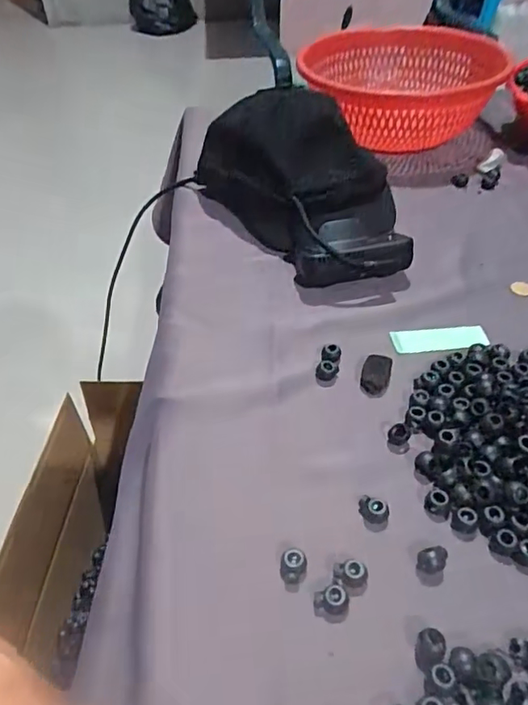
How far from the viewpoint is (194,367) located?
0.447 metres

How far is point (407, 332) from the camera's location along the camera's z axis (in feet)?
1.547

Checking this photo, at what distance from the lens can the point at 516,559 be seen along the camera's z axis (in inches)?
12.70

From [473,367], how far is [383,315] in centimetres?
9.7

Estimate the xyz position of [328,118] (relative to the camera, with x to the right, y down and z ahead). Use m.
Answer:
(0.059, -0.216, 0.517)

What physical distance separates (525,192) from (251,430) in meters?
0.442

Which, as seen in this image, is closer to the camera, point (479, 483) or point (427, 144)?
point (479, 483)

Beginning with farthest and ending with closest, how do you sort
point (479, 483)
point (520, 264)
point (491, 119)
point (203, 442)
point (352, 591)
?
point (491, 119)
point (520, 264)
point (203, 442)
point (479, 483)
point (352, 591)

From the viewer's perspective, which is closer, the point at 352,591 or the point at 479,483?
the point at 352,591

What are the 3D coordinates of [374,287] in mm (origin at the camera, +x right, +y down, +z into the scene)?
(103, -61, 517)

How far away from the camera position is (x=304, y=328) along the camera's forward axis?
47.9cm

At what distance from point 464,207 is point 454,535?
39.0 centimetres

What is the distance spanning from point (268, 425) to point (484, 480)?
0.488 feet

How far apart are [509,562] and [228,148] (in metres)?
0.479

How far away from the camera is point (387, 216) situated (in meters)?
0.539

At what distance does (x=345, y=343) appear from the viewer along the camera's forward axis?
46.2 centimetres

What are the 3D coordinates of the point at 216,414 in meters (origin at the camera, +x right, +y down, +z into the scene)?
(-0.036, 0.047, 0.410)

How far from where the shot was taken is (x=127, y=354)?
44.15 inches

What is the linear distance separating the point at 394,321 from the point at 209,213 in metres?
0.263

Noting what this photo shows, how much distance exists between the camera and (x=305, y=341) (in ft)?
1.530

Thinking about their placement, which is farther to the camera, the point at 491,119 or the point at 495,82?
the point at 491,119

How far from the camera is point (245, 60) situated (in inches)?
97.01

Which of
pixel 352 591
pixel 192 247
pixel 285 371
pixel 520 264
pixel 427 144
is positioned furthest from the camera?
pixel 427 144
